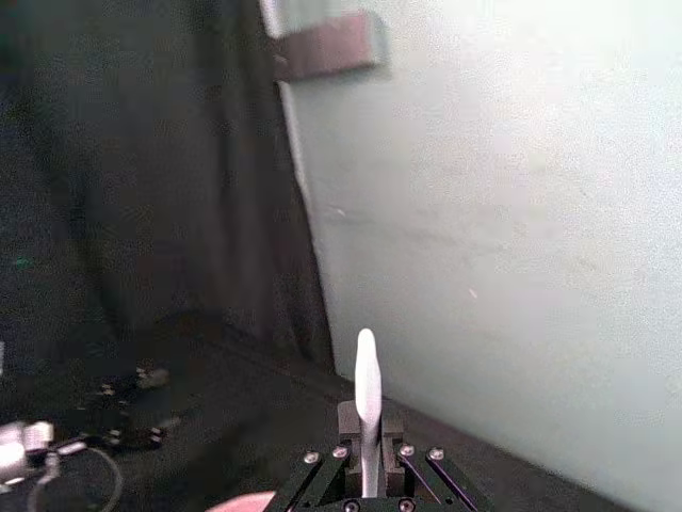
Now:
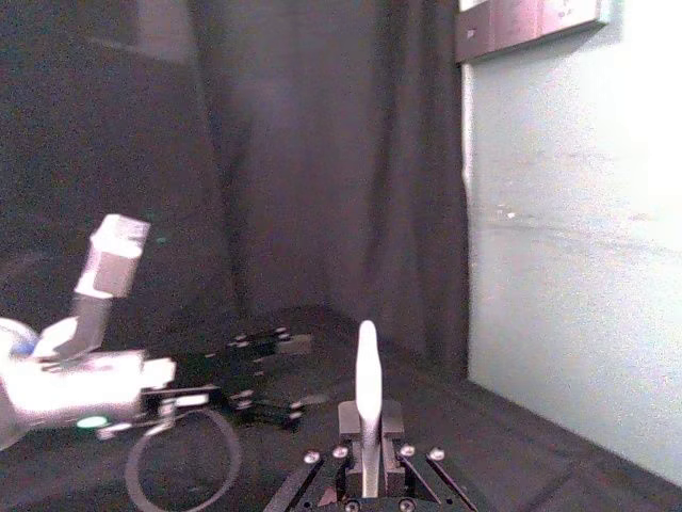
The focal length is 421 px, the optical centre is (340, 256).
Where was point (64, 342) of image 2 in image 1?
out of view
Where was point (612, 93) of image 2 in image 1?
[392, 117]
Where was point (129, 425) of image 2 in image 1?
[21, 478]
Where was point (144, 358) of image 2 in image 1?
[23, 427]
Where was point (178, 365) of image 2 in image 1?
[54, 424]
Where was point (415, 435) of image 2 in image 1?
[263, 419]
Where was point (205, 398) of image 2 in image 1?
[81, 444]
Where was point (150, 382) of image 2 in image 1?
[32, 445]
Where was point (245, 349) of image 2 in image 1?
[111, 396]
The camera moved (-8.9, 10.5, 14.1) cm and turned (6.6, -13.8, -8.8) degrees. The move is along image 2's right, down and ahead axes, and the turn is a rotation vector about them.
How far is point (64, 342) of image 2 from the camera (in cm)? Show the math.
Same point in image 1: out of view, so can't triangulate
Depth by eye ≈ 30.2 cm
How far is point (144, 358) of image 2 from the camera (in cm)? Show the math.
Same point in image 1: (23, 427)
Lens distortion: small
Corrected for the turn = (23, 427) rotated by (-6.6, 13.8, 8.8) degrees = (127, 418)
Parallax in y = 418 - 358 = 60 px
Pixels from centre = 418 - 256 = 162 px
Depth = (focal length · move down - pixels from centre · move ahead) / parallax = (421 · 10.5 - 162 · 14.1) / 60 = (4420.5 - 2284.2) / 60 = 2136.3 / 60 = 35.6 cm
